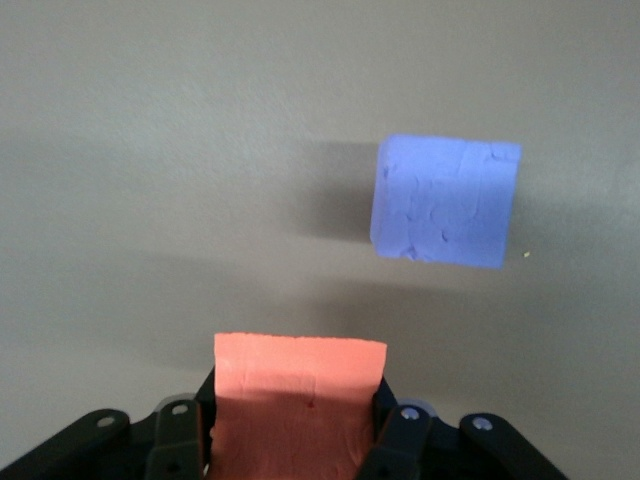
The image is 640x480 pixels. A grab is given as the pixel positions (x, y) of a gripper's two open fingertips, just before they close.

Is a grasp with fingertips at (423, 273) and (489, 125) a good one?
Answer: Yes

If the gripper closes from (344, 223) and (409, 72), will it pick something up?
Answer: No

